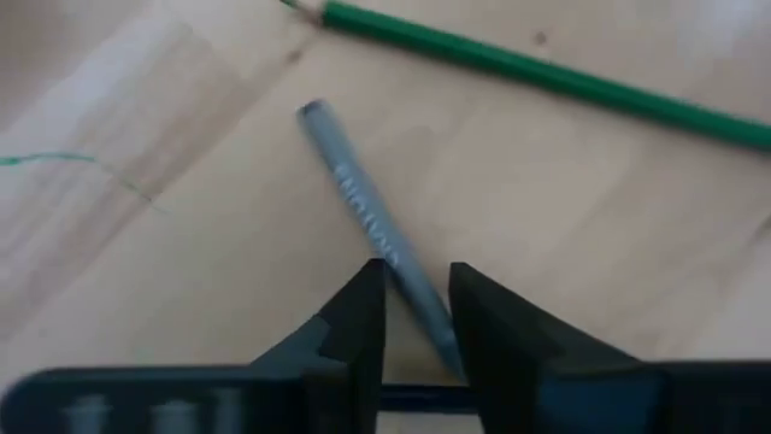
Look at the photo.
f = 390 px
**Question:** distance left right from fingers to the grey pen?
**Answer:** 1.9cm left

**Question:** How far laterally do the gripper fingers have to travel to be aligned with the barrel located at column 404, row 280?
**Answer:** 0.6cm left

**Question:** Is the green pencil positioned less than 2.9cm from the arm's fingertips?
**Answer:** nope

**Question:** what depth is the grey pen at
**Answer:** 9.8cm

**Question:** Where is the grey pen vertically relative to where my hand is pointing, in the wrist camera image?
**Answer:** 3.0cm up

